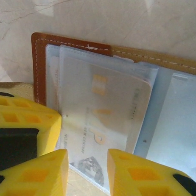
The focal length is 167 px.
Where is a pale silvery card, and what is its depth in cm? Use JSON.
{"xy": [107, 107], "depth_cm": 9.7}
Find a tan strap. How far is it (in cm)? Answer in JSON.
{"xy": [6, 87], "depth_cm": 13.5}
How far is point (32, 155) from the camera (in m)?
0.086
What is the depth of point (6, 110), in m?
0.091
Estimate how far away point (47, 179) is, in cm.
6.0
